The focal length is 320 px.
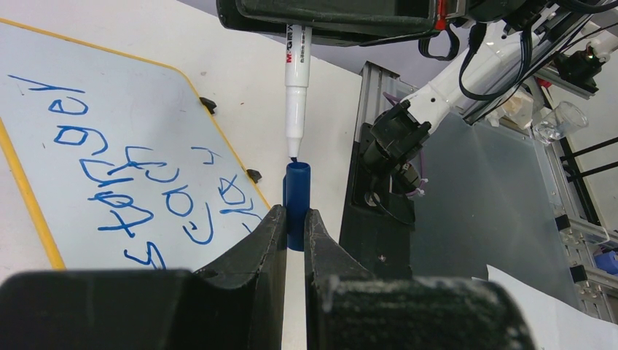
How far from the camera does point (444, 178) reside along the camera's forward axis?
66.4 cm

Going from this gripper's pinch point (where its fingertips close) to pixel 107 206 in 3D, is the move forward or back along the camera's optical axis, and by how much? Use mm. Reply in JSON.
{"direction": "forward", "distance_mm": 141}

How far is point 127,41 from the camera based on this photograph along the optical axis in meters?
0.58

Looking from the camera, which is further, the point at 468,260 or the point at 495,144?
the point at 495,144

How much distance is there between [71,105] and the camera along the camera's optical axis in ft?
1.09

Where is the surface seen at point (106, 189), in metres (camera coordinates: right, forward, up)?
(-0.192, 0.299, -0.010)

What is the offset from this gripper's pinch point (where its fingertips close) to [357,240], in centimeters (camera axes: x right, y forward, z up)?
(8.8, 37.0, -8.5)

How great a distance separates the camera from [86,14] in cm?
58.4

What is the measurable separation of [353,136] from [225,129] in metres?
0.26

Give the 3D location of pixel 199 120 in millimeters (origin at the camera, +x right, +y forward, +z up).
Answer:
(-166, 485, 90)

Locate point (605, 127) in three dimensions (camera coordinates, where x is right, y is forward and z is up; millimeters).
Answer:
(2133, 2231, 370)

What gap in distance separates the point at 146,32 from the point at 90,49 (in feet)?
0.77

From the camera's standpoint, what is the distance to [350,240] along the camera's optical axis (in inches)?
20.32

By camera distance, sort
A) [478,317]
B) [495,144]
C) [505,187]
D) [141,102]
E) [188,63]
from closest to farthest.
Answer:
1. [478,317]
2. [141,102]
3. [188,63]
4. [505,187]
5. [495,144]

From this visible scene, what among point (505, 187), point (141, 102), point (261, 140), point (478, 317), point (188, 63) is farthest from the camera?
point (505, 187)

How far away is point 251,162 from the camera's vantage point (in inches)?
20.99

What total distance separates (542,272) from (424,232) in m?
0.27

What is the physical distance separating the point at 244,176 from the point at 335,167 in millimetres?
183

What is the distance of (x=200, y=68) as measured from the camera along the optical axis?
1.988 feet

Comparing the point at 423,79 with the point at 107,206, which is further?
the point at 423,79

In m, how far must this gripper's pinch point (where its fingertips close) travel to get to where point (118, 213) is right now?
0.23

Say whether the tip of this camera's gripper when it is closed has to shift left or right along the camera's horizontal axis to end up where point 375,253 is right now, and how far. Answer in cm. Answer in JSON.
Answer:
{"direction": "right", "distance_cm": 11.7}

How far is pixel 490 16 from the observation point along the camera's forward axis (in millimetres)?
218

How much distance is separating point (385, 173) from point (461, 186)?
0.677ft

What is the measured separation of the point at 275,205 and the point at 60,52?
1.270ft

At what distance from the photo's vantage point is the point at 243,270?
0.08m

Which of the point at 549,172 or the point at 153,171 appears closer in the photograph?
the point at 153,171
